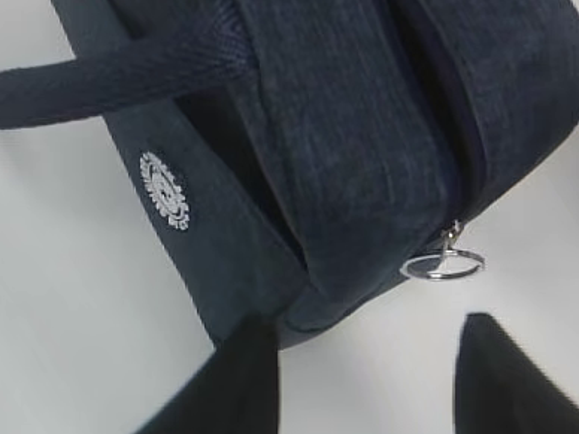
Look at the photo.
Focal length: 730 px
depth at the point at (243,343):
4.2 inches.
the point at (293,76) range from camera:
5.7 inches.
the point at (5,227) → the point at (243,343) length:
10.4 inches.
